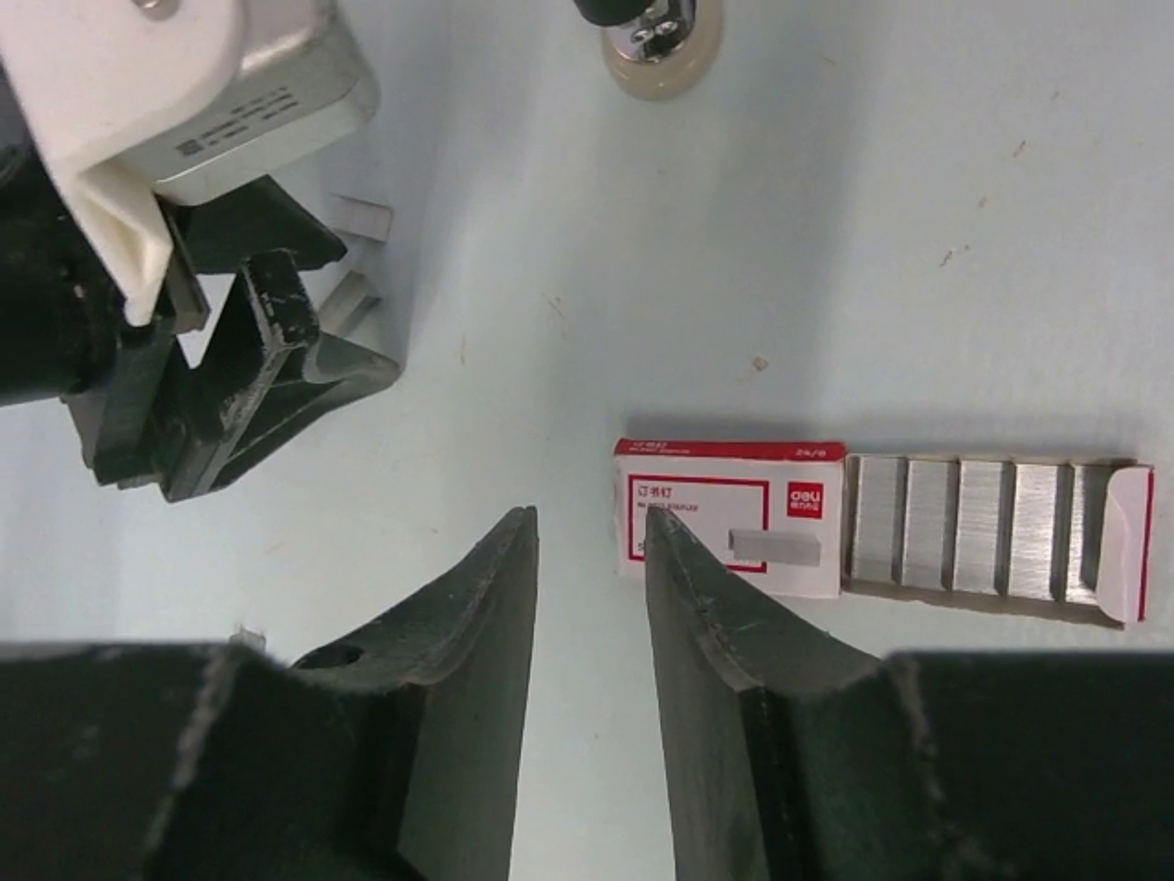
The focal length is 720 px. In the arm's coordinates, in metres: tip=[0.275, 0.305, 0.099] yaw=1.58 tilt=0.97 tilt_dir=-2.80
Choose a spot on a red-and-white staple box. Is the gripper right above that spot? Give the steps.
Red-and-white staple box: pixel (734, 533)
Where the gripper would land: (693, 502)
Error right in the picture ≈ 0.012 m
Error up in the picture ≈ -0.009 m
Picture right, in the arm's axes = (cos(yaw), sin(yaw)) = (cos(1.58), sin(1.58)) = (-0.009, 1.000)
Picture up, in the arm's axes = (-sin(yaw), cos(yaw)) = (-1.000, -0.009)
Move = error right · picture right + error up · picture up = 0.012 · (-0.009, 1.000) + (-0.009) · (-1.000, -0.009) = (0.009, 0.012) m
New position = tip + move = (0.275, 0.305) + (0.009, 0.012) = (0.284, 0.317) m
Length of the move = √(0.009² + 0.012²) = 0.015 m
Lined up (within 0.02 m)? 0.015 < 0.02, so yes
